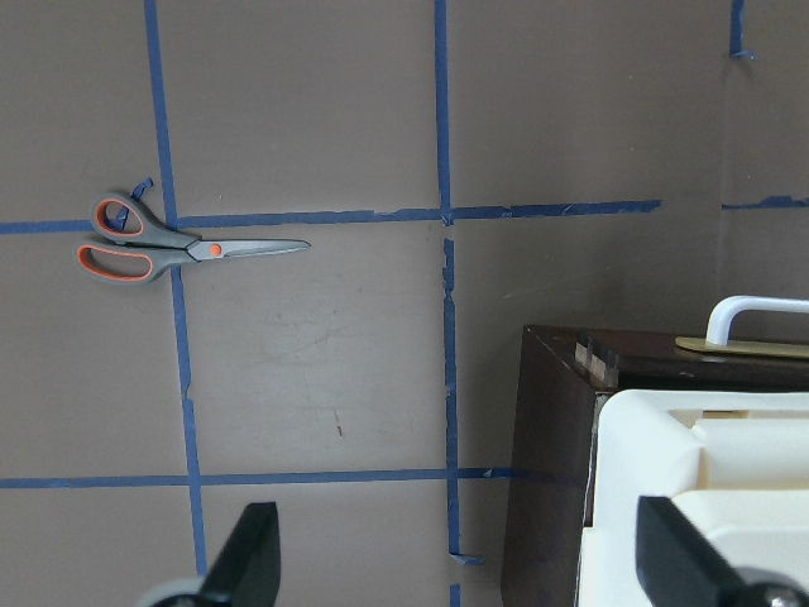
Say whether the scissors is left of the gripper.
Yes.
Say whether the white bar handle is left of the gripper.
No.
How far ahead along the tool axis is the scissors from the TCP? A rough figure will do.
36 centimetres.
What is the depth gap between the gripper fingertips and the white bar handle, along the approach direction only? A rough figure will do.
20 centimetres.
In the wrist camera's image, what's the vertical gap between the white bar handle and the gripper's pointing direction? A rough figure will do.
Up: 3 centimetres.
